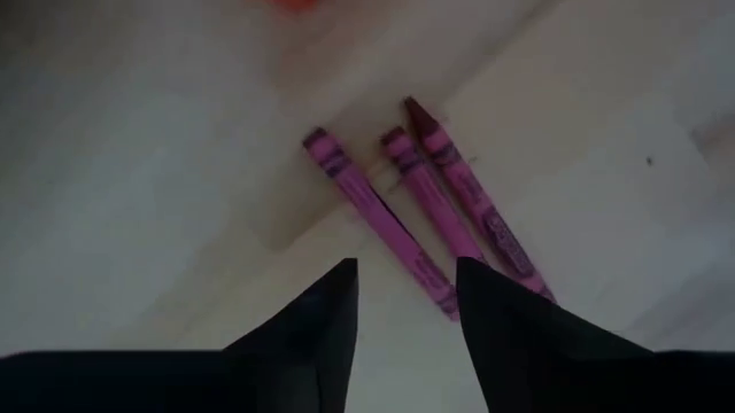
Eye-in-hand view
Looking down the gripper's axis, the fingertips are behind the magenta crayon @ (323, 147) by 2.0 cm.
To point right at the magenta crayon @ (323, 147), I need to shift 2.6 cm left and 3.3 cm up.
